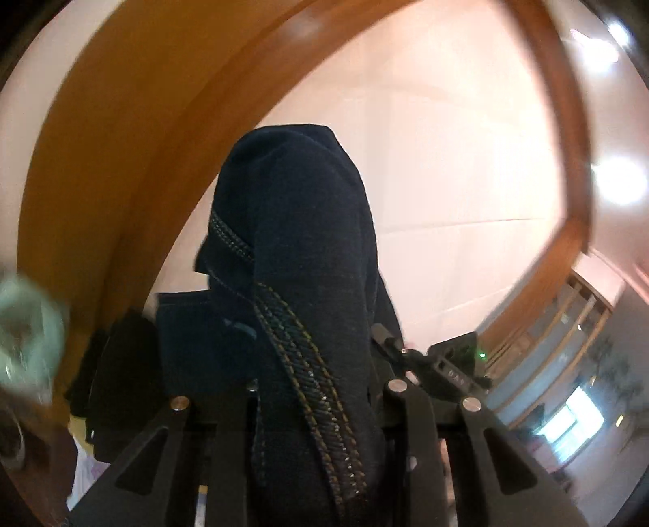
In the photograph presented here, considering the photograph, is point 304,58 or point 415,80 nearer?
point 304,58

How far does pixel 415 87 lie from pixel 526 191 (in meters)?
0.812

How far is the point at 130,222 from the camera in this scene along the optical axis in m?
0.391

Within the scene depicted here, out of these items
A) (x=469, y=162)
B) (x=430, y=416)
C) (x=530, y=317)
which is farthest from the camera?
(x=530, y=317)

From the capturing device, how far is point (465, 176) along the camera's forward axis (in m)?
0.725

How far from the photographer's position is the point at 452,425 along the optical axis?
6.3 cm

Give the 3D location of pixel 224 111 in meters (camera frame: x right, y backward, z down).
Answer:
(-0.181, -0.360, -0.293)

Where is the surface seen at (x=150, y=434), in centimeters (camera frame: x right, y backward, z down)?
(-5.2, -5.0, 4.8)

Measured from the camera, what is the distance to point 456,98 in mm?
560

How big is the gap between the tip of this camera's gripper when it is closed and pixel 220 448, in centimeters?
8.4

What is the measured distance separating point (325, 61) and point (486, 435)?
67.0 centimetres

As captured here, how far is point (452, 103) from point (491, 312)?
1239 millimetres

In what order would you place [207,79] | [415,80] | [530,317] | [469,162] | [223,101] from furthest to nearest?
[530,317]
[469,162]
[415,80]
[223,101]
[207,79]

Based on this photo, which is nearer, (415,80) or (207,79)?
(207,79)

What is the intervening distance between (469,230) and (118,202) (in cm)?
109.6

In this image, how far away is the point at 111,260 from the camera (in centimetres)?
41.4

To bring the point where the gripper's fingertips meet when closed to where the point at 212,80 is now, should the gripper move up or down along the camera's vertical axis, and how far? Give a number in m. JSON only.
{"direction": "up", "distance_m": 0.371}

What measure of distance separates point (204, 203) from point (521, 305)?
5.847 feet

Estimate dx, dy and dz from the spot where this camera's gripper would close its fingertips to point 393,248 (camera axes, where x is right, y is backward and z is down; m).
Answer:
(0.223, -0.655, -0.116)

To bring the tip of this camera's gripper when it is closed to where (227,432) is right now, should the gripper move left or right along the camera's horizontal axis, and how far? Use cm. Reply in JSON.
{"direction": "left", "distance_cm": 2.8}

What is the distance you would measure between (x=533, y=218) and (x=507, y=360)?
1310 millimetres

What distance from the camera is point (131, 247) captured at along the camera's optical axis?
0.429 metres

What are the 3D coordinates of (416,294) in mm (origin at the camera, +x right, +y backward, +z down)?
(366, -944, 82)

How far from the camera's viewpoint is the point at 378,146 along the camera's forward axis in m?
0.595

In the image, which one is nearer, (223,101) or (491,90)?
(223,101)

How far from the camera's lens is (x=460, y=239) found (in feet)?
2.846

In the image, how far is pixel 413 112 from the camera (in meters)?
0.563
